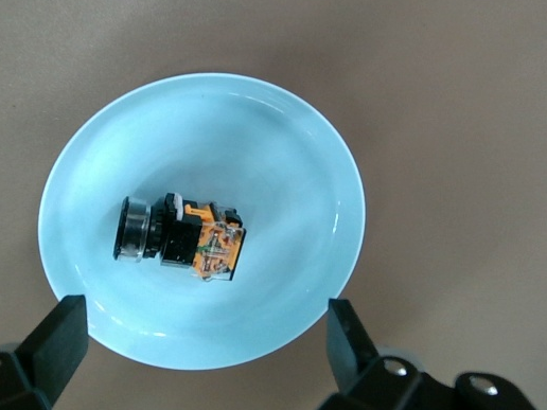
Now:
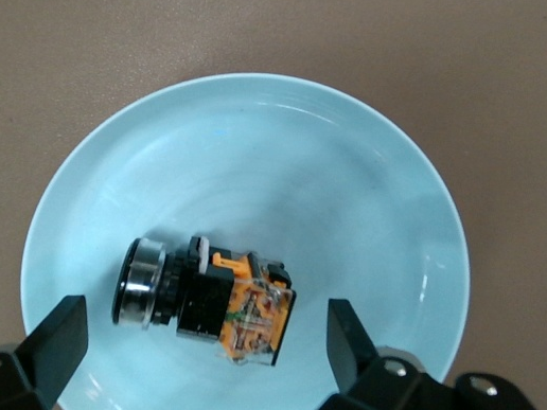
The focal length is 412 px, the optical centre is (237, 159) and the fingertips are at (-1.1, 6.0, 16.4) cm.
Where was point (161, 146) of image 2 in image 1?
[140, 125]
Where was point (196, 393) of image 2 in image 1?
[174, 305]
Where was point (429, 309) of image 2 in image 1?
[339, 238]
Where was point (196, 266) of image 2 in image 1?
[174, 215]
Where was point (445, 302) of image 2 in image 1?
[350, 233]
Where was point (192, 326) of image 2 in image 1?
[173, 257]
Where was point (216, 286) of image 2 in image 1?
[190, 229]
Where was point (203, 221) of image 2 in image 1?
[174, 180]
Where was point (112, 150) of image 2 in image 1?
[102, 130]
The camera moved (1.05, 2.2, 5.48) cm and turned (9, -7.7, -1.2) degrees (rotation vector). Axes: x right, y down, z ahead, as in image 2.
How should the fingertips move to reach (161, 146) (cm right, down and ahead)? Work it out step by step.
Match in image 1: (140, 125)
Lens distortion: small
Corrected for the turn = (140, 125) rotated by (-9, 7.7, 1.2) degrees = (197, 189)
Disparity in y = 189 − 146 = 43 px
Pixels from centre = 189 − 159 = 30 px
Depth = (focal length × move down − pixels from centre × move ahead) / disparity = (412 × 2.2 − 30 × 5.48) / 43 = (906.4 − 164.4) / 43 = 742 / 43 = 17.3 cm
Right of the camera = (x − centre x) × depth / focal length = (161 − 237) × 17.3 / 412 = -3.2 cm
Down from the camera = (y − centre y) × depth / focal length = (146 − 159) × 17.3 / 412 = -0.5 cm
Offset = (right, down, depth) − fingertips = (-3.2, -0.5, 17.3) − (-1.1, 6.0, 16.4) = (-2.1, -6.5, 0.9) cm
If I closed now, would that point be between the fingertips? no
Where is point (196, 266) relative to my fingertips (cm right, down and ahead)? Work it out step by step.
Match in image 1: (174, 215)
Lens distortion: small
Corrected for the turn = (174, 215) rotated by (-9, 7.7, 1.2) degrees = (227, 281)
Disparity in x = 227 − 196 = 31 px
Pixels from centre = 227 − 237 = -10 px
Depth = (focal length × move right − pixels from centre × move ahead) / disparity = (412 × 1.05 − (-10) × 5.48) / 31 = (432.6 − (-54.8)) / 31 = 487.4 / 31 = 15.7 cm
Right of the camera = (x − centre x) × depth / focal length = (196 − 237) × 15.7 / 412 = -1.6 cm
Down from the camera = (y − centre y) × depth / focal length = (266 − 159) × 15.7 / 412 = 4.1 cm
Offset = (right, down, depth) − fingertips = (-1.6, 4.1, 15.7) − (-1.1, 6.0, 16.4) = (-0.5, -1.9, -0.7) cm
If I closed now, would that point be between the fingertips? no
